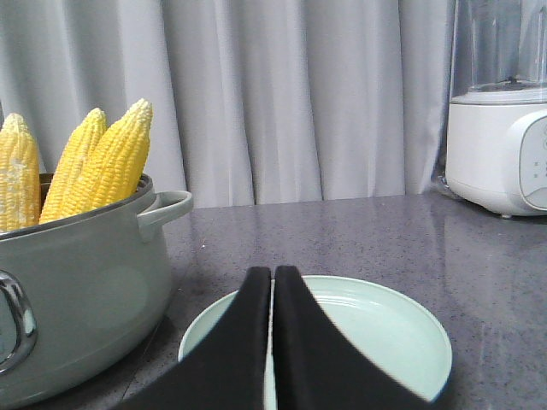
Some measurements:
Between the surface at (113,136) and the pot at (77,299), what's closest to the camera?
the pot at (77,299)
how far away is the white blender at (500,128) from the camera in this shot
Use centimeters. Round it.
60 cm
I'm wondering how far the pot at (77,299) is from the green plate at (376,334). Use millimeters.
232 mm
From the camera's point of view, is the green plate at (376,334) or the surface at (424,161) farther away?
the surface at (424,161)
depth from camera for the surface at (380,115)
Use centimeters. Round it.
77 cm
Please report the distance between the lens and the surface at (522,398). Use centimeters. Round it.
29 cm
